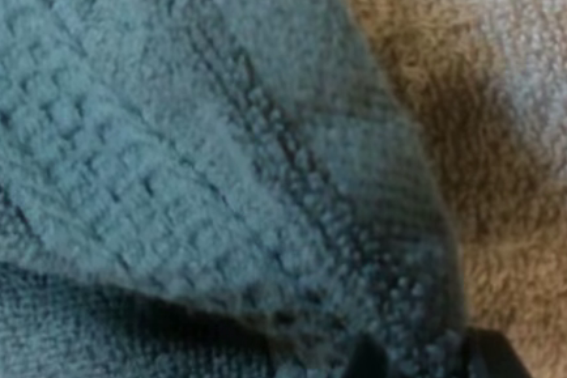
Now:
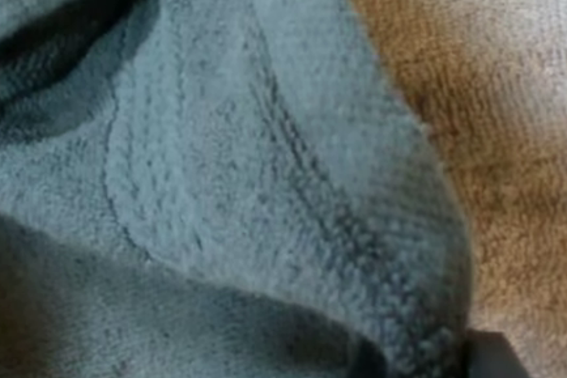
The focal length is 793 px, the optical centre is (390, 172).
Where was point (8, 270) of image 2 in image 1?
out of view
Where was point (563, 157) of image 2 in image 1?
[492, 21]
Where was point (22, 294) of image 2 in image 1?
out of view
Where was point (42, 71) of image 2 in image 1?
out of view
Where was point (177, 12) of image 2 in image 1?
out of view
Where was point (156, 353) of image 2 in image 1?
out of view
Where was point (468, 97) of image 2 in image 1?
out of view
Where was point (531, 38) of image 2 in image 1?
out of view
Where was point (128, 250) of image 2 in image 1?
out of view
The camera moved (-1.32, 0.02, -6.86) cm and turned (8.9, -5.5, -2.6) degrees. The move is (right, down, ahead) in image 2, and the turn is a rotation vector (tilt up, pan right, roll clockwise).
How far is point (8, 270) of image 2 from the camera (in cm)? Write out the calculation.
Match in image 1: out of view, so can't triangulate
Estimated depth ≈ 19.2 cm
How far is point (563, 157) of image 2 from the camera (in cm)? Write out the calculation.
Match in image 1: (492, 21)
Lens distortion: small
Corrected for the turn = (492, 21) rotated by (-8.9, 5.5, 2.6) degrees = (572, 151)
Disparity in x = 572 − 563 = 9 px, too small to triangulate
Estimated depth ≈ 20.9 cm
